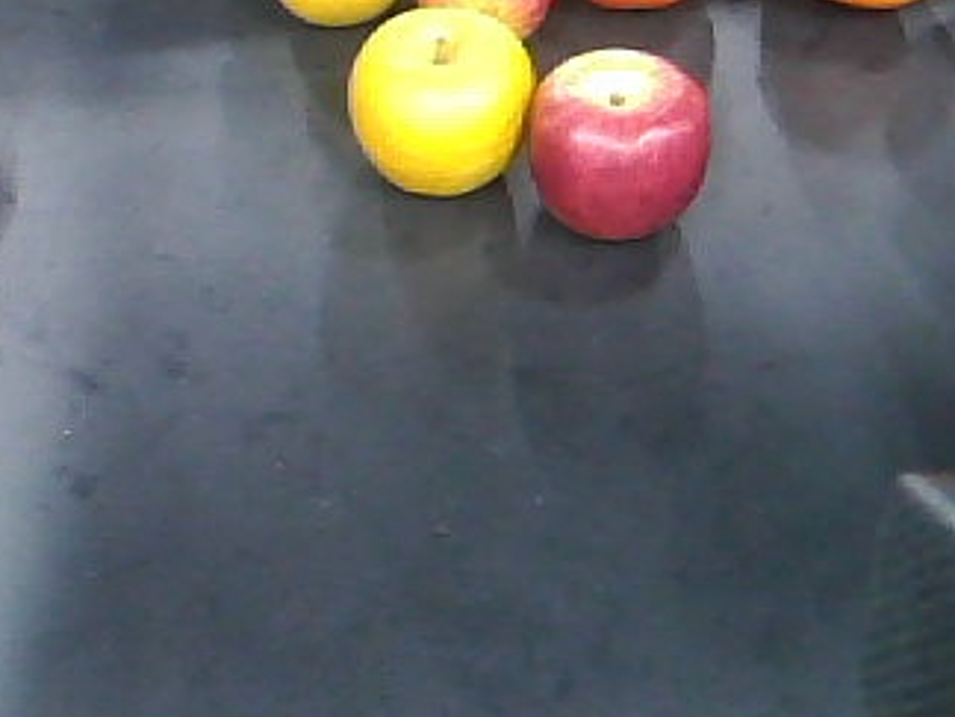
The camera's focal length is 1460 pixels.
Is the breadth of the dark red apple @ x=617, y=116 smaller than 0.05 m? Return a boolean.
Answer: False
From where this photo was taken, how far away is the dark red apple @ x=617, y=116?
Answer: 0.592 m
